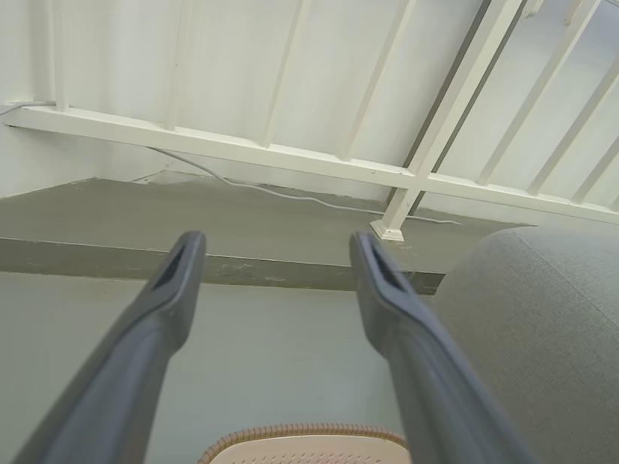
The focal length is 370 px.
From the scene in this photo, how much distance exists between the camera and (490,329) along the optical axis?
589mm

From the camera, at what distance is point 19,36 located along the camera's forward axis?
0.500 m

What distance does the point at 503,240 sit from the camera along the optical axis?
0.624m

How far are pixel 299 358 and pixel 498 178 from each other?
754mm

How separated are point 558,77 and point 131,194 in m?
1.039

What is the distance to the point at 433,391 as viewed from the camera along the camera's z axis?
0.068 metres

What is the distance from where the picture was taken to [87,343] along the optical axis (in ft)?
1.748

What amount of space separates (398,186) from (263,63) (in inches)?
17.31

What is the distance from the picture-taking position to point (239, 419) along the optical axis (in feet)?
1.739

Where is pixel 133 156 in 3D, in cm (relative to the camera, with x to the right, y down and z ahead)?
(-41.8, -18.1, 81.8)

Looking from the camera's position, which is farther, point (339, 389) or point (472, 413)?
point (339, 389)

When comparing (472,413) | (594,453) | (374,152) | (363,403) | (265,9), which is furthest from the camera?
(374,152)

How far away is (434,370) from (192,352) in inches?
23.16

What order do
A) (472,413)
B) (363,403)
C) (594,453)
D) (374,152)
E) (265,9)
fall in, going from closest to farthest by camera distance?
(472,413) → (594,453) → (363,403) → (265,9) → (374,152)

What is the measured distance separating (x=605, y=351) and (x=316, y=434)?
1.165 feet

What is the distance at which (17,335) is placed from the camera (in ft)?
1.637

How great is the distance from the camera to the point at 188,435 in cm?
48.6

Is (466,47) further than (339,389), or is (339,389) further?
(466,47)

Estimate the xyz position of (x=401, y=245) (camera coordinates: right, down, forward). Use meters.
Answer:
(0.228, 0.033, 0.955)

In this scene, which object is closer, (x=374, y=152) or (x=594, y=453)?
(x=594, y=453)

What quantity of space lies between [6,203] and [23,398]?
375 millimetres

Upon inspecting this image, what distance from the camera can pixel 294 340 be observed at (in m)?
0.687

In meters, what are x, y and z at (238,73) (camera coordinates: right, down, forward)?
(-0.171, -0.387, 0.860)
